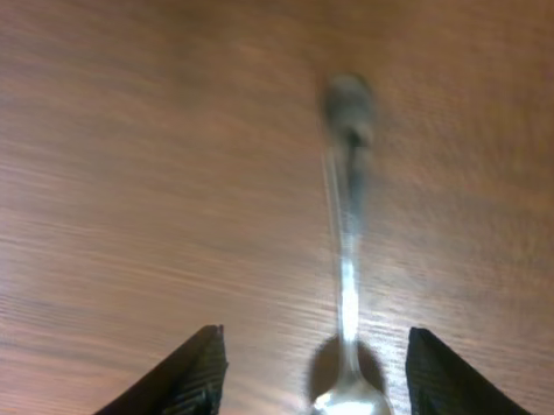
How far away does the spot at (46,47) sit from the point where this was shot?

15.2 centimetres

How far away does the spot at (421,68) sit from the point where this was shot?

14.0 centimetres

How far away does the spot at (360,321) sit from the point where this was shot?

17.6 centimetres

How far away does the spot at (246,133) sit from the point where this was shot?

15.4 centimetres

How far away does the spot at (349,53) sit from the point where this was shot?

14.2 centimetres

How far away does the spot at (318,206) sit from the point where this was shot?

16.0 centimetres

